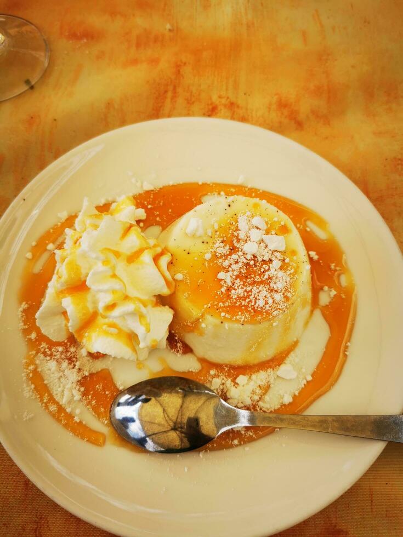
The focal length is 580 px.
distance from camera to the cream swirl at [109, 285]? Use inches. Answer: 10.7 inches.
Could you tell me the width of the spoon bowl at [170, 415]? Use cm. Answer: 3.6 centimetres.
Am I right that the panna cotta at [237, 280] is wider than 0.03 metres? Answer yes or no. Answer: Yes.
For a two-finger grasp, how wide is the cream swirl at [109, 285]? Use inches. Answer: 2.4 inches.
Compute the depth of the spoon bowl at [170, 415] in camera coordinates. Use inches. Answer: 10.8 inches.
